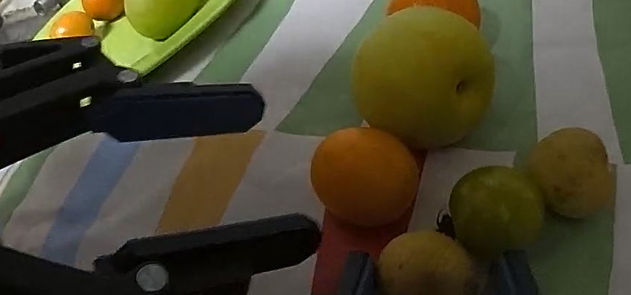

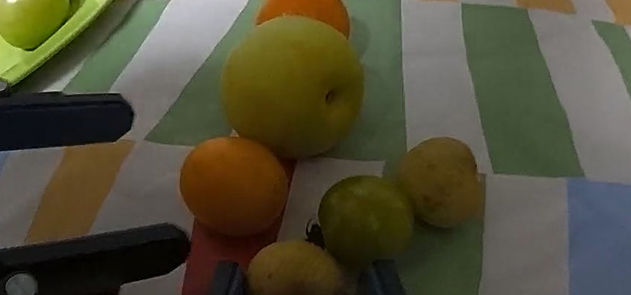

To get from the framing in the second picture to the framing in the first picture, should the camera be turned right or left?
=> left
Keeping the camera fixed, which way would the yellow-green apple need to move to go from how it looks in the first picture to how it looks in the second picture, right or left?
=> left
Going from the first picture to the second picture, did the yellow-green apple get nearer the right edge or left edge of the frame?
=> left edge
